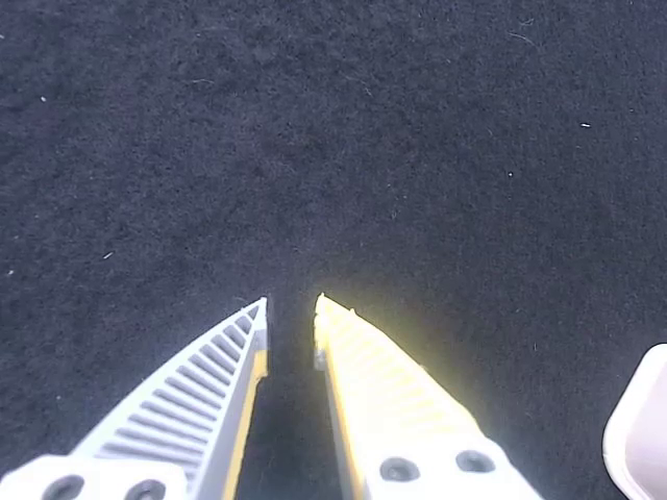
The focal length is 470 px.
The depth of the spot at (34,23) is 15.5 cm.
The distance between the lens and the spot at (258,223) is 16.8 cm.
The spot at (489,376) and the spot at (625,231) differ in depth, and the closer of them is the spot at (489,376).
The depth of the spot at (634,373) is 21.1 cm.
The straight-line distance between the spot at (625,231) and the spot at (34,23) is 25.7 cm.
